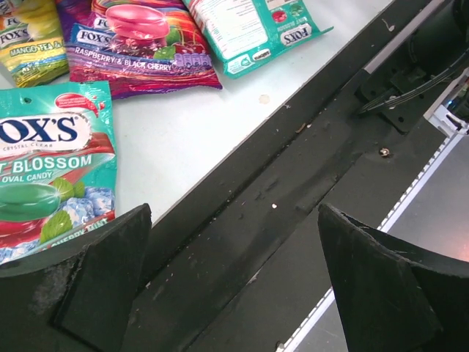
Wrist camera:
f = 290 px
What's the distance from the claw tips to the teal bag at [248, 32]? The straight-line distance between the gripper tips and the teal bag at [248, 32] is 202mm.
